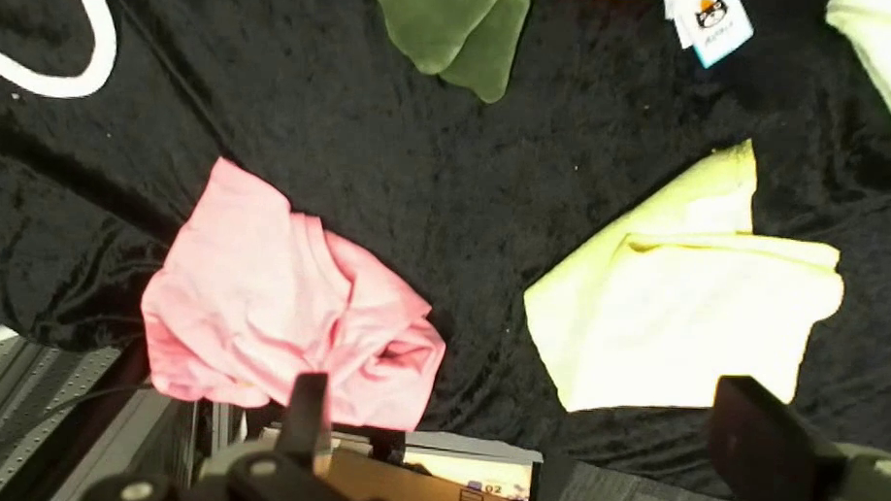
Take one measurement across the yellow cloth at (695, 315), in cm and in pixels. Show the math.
Actual span: about 20.1 cm
Opposite edges: (564, 407), (801, 241)
Span in pixels = sqrt((801 - 564)^2 + (407 - 241)^2) = 289 px
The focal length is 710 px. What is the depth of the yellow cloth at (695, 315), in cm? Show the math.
Distance from the camera = focal length * actual span / span in pixels = 710 * 20.1 / 289 = 49.4 cm
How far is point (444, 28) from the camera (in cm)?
41.9
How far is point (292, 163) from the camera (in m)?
0.520
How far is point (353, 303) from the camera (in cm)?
53.4
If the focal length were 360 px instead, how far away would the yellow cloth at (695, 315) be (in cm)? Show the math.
Distance from the camera = focal length * actual span / span in pixels = 360 * 20.1 / 289 = 25.0 cm
